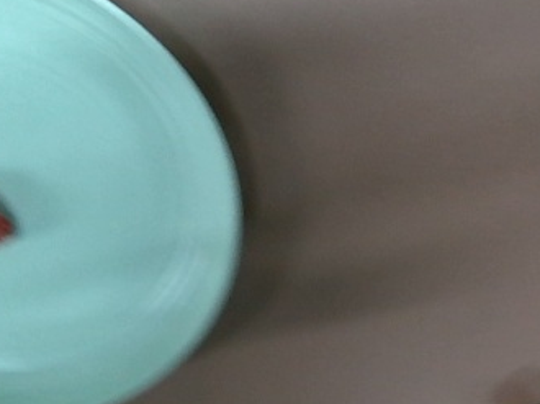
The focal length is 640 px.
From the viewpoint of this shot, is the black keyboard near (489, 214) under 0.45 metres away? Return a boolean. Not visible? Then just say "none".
none
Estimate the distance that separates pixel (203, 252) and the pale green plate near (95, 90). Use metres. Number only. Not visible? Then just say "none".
0.077
